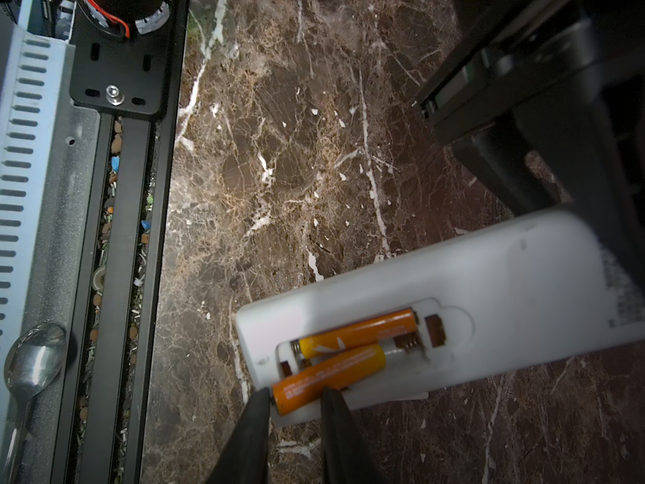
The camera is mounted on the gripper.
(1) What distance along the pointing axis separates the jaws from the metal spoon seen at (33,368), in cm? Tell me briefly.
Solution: The metal spoon seen at (33,368): 8 centimeters.
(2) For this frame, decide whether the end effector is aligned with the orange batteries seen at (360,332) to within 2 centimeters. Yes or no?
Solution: no
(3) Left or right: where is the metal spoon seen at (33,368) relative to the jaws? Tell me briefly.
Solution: Left, judging by the image.
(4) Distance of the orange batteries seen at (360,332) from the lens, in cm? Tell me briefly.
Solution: Approximately 10 centimeters.
